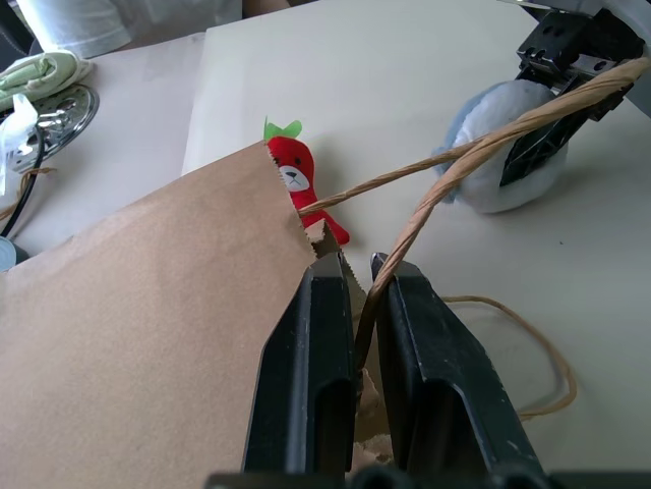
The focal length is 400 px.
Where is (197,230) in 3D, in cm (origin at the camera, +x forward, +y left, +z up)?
(13.8, 4.4, 0.6)

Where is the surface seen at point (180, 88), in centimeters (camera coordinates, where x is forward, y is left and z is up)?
(47.9, 17.3, 19.1)

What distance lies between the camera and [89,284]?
0.143 meters

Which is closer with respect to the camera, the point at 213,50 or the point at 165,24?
the point at 213,50

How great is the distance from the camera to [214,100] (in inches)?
17.36

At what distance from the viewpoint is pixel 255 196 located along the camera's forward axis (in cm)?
13.9

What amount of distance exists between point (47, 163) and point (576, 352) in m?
0.500

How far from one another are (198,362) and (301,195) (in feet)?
0.619

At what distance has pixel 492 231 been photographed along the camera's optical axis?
0.841ft

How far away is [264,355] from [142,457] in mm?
63

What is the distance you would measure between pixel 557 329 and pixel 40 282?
0.245 m

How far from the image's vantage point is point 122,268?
0.141m

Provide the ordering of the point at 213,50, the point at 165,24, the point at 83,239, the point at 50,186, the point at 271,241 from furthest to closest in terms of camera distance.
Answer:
1. the point at 165,24
2. the point at 213,50
3. the point at 50,186
4. the point at 83,239
5. the point at 271,241

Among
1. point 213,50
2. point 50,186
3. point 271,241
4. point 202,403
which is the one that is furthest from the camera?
point 213,50

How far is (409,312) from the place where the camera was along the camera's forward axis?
0.070 meters

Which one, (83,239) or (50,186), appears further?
(50,186)

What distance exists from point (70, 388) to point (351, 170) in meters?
0.246

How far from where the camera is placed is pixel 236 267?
0.122 meters

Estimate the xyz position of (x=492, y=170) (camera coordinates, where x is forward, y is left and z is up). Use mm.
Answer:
(241, -101, 46)

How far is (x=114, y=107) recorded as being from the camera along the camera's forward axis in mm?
481

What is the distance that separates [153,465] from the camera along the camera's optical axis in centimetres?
10.0

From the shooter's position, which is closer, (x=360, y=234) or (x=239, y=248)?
(x=239, y=248)

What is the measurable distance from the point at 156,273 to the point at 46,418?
0.053 metres
